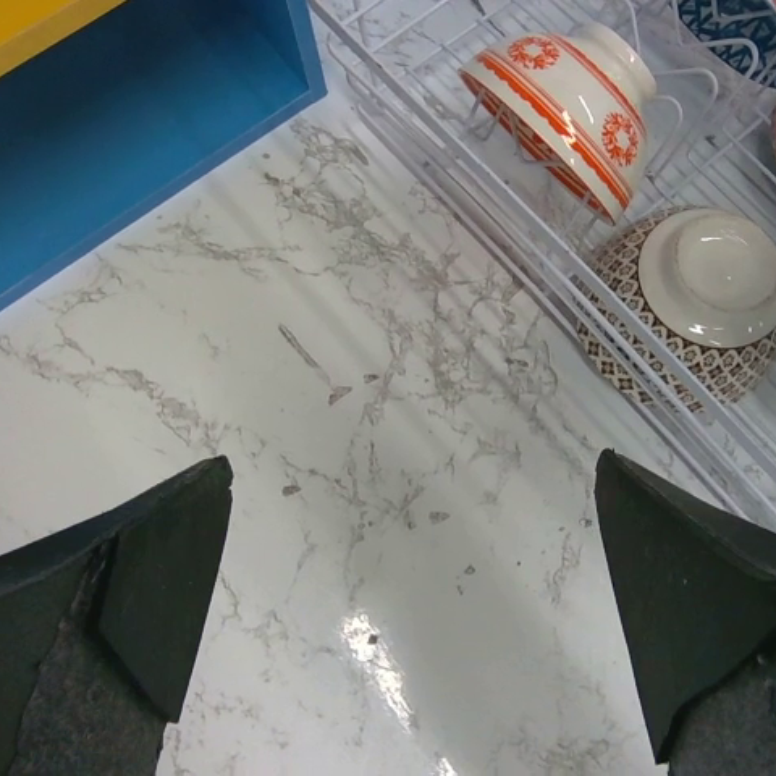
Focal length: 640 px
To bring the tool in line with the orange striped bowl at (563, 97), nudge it right.
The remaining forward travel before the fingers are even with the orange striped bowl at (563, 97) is 195 mm.
